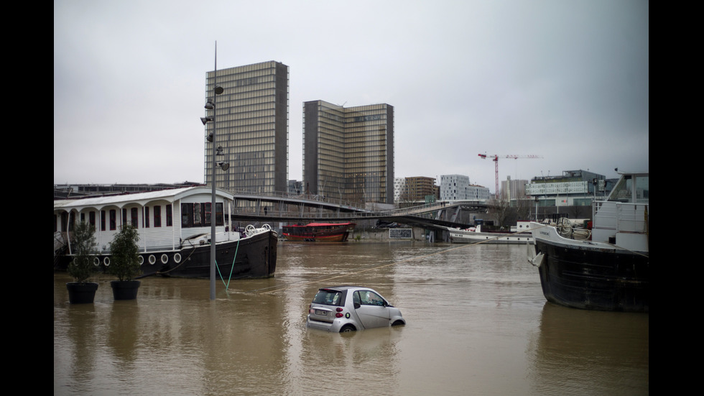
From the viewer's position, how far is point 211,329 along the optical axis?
13195 mm

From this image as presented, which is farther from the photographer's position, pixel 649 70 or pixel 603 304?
pixel 603 304

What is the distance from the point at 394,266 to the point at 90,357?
29150 mm

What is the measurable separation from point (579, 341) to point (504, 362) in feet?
10.8

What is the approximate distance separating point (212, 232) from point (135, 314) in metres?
3.89

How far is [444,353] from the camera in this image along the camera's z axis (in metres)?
10.8

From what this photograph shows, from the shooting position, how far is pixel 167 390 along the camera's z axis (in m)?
8.02

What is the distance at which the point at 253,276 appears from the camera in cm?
2586

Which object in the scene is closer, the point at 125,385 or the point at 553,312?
the point at 125,385

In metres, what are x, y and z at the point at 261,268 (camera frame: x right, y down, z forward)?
(-4.51, 3.49, 26.05)

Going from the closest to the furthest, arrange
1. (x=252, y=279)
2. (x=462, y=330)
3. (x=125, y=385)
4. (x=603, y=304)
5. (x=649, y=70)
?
1. (x=649, y=70)
2. (x=125, y=385)
3. (x=462, y=330)
4. (x=603, y=304)
5. (x=252, y=279)

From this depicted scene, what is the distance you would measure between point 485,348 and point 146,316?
9.70 meters

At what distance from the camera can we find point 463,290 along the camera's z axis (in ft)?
75.3

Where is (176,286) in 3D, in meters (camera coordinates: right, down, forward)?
(-7.89, 3.97, 23.58)

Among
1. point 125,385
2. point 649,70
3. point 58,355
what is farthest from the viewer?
point 58,355

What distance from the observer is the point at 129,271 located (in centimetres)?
1816

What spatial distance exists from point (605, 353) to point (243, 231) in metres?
20.8

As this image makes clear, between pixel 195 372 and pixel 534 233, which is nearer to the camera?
pixel 195 372

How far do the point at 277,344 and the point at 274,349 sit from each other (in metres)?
0.49

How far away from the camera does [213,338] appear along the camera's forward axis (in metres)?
12.0

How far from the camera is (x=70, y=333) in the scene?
493 inches

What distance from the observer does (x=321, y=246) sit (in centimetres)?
7969

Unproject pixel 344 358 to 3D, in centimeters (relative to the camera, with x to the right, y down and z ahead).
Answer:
(-14, 309, 1009)
